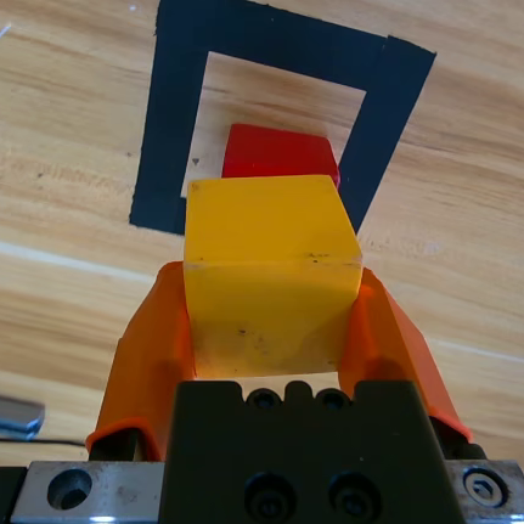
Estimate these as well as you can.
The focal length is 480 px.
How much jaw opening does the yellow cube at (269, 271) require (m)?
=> 0.042 m
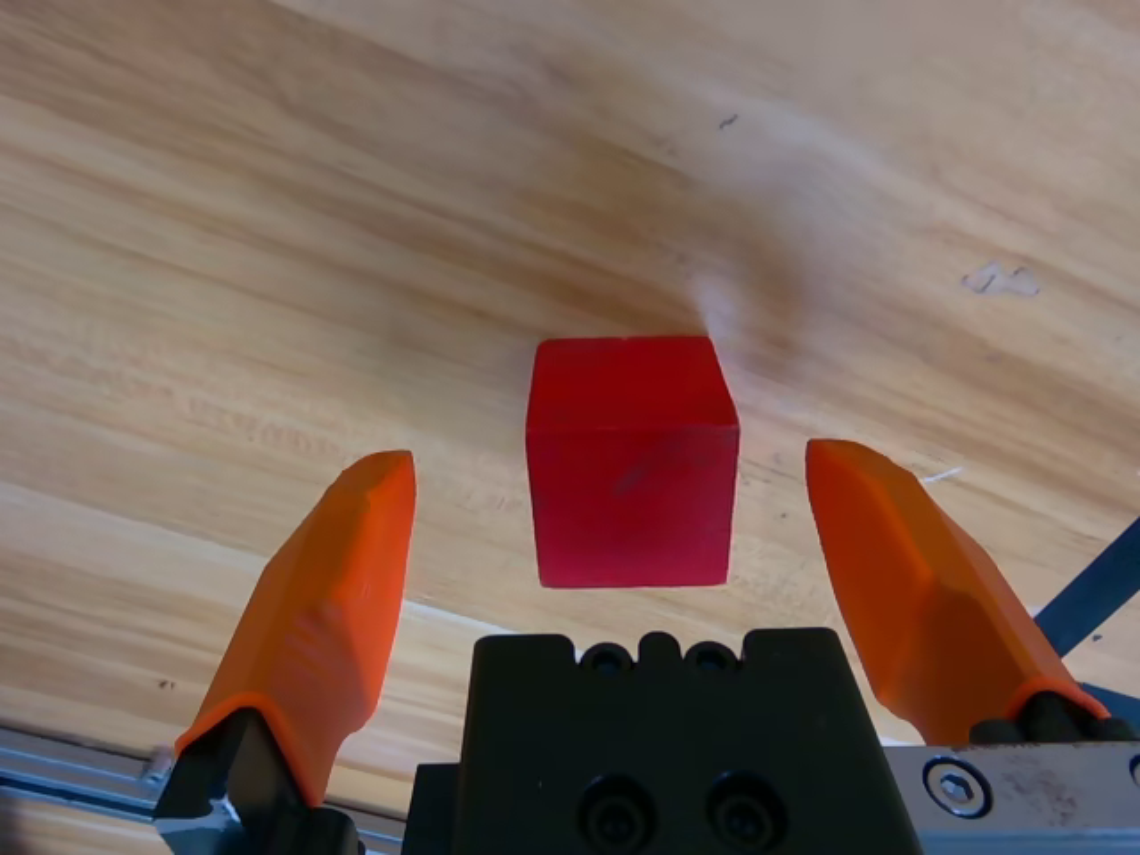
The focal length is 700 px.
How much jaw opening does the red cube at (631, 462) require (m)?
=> 0.039 m
